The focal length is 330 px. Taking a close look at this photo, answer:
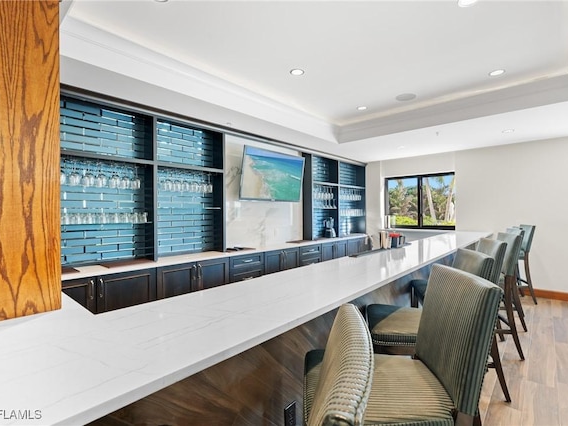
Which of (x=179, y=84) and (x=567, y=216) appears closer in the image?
(x=179, y=84)

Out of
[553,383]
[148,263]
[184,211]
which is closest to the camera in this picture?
[553,383]

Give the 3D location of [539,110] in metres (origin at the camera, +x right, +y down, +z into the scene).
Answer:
(2.65, -1.06, 3.39)

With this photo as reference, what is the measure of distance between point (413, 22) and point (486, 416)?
8.66ft

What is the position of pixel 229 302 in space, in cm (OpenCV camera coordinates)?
(-20, 34, 126)

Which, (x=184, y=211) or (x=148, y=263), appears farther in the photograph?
(x=184, y=211)

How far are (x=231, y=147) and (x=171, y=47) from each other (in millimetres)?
1675

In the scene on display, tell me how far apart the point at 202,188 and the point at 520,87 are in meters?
3.48

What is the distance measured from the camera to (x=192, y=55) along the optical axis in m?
2.79

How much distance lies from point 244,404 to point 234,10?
2.24m

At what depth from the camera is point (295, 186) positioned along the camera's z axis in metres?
5.00

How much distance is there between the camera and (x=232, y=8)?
7.08 ft

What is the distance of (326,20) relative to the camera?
90.3 inches

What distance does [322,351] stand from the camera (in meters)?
1.33

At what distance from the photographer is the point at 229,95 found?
333 cm

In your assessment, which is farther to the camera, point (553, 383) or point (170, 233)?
point (170, 233)

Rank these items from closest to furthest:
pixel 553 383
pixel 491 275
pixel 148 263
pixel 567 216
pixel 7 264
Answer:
pixel 7 264 → pixel 491 275 → pixel 553 383 → pixel 148 263 → pixel 567 216

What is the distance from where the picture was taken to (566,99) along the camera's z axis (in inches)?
122

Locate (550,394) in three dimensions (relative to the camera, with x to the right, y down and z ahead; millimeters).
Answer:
(1846, 1256, 2258)

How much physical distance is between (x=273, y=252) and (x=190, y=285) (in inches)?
49.2

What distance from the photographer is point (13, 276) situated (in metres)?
1.13

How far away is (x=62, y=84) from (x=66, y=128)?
389 millimetres

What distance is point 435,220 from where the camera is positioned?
6089mm
